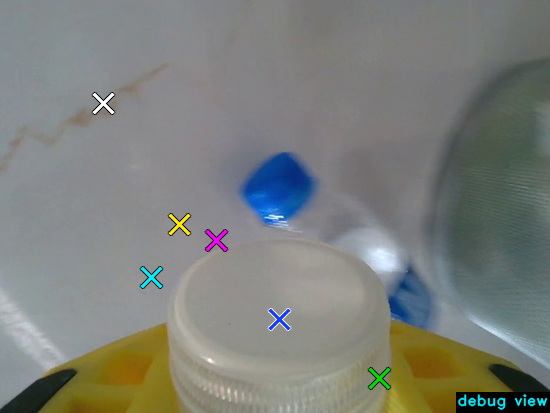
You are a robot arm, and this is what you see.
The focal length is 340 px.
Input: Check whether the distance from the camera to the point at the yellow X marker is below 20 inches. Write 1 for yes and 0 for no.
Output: 1
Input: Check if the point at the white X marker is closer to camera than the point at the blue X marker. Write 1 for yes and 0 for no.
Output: 0
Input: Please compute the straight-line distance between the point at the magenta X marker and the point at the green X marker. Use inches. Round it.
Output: It comes to 5 inches.
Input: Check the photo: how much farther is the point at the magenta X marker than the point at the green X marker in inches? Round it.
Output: Roughly 4 inches.
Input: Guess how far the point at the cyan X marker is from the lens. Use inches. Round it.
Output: Estimated at 6 inches.
